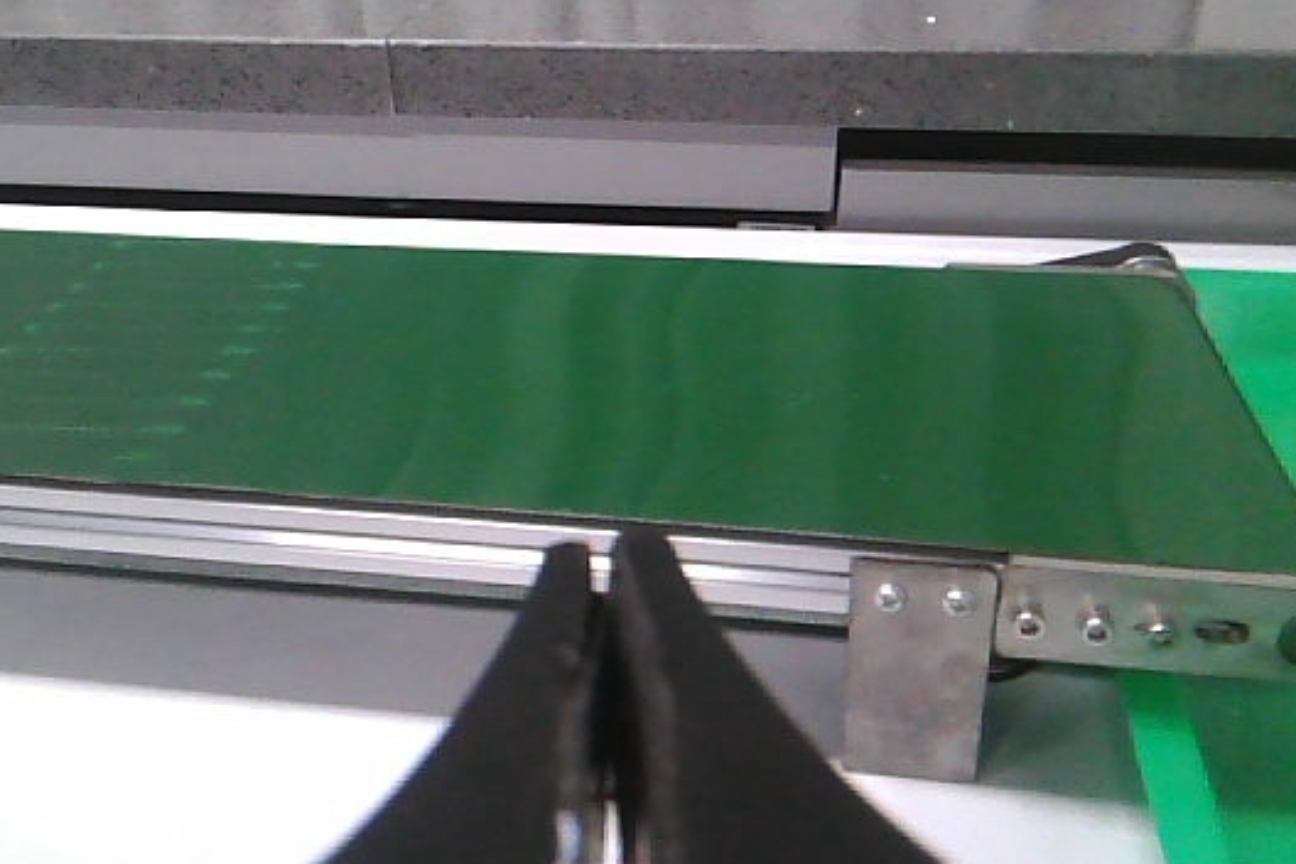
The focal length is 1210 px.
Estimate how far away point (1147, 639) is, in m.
0.282
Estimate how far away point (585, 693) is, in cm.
8.5
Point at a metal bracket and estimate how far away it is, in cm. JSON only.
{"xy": [924, 617], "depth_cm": 29.3}
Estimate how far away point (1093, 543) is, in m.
0.289
